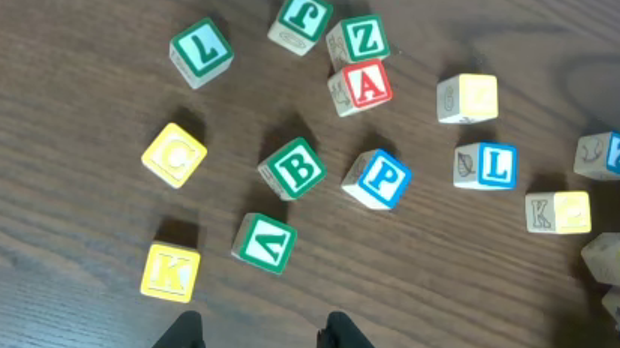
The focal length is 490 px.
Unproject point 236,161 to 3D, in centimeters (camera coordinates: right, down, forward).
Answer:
(-5.1, -0.9, 33.1)

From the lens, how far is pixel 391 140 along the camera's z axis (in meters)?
0.367

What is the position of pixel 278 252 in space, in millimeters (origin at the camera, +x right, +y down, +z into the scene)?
(-20, 49, 305)

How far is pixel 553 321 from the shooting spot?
1.308 ft

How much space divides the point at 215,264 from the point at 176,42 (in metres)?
0.146

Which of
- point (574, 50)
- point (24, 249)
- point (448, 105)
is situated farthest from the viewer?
point (574, 50)

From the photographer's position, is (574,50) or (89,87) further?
(574,50)

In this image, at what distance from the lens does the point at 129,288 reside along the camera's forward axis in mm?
304

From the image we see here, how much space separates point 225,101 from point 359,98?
0.090m

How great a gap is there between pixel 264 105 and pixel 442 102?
134 millimetres

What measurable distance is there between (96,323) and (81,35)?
0.614 feet

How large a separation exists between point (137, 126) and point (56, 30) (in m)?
0.082

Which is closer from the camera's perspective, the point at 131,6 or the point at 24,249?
the point at 24,249

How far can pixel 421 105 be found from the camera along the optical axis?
0.377 meters

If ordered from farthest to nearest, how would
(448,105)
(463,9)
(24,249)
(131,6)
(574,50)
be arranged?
(574,50) > (463,9) > (448,105) > (131,6) > (24,249)

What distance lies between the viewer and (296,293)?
338 millimetres

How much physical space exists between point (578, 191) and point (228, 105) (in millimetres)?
290

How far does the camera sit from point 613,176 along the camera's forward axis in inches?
15.68

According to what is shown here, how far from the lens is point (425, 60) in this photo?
1.250 feet

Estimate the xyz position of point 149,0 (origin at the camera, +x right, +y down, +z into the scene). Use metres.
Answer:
(-0.110, -0.118, 0.320)

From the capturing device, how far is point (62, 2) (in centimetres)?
30.3

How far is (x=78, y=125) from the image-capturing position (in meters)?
0.301

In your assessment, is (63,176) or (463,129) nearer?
(63,176)
